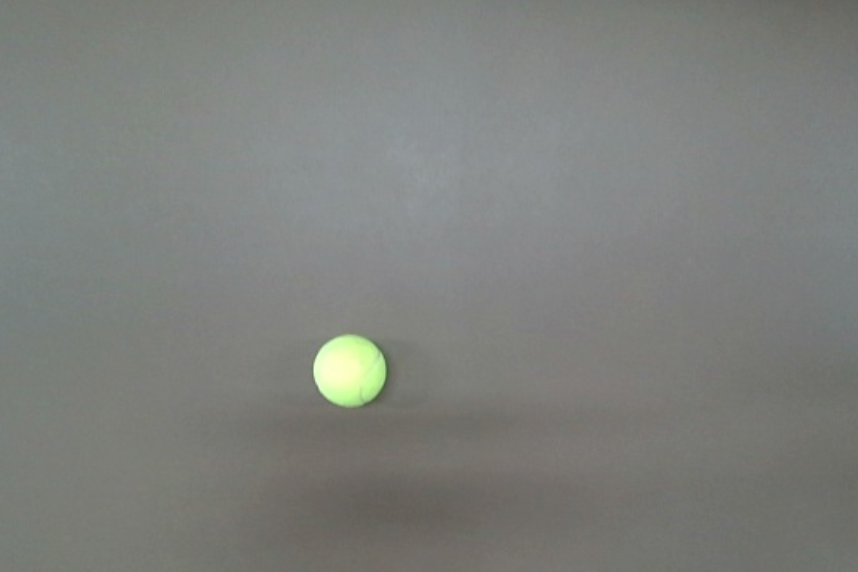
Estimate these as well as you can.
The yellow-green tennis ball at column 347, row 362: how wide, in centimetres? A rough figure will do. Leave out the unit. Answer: 6
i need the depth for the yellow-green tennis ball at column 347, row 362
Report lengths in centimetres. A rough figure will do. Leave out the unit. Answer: 54
